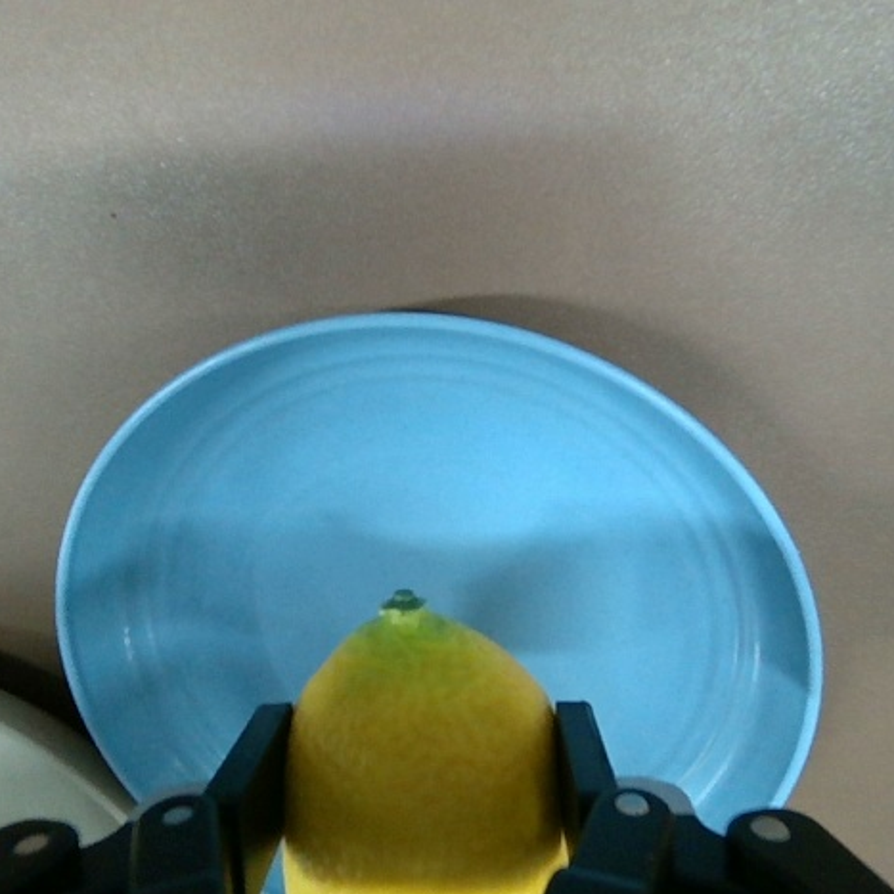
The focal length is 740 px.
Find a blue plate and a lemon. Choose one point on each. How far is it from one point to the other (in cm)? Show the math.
Blue plate: at (475, 464), depth: about 18.8 cm
Lemon: at (420, 757), depth: about 12.9 cm
Offset in the image plane: about 5.2 cm
Depth offset = 18.8 - 12.9 = 5.9 cm
Straight-line distance = sqrt(offset in the image plane^2 + depth offset^2) = sqrt(5.2^2 + 5.9^2) = 7.9 cm
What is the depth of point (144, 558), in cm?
20.1
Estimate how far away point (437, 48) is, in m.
0.161
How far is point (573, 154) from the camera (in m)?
0.165
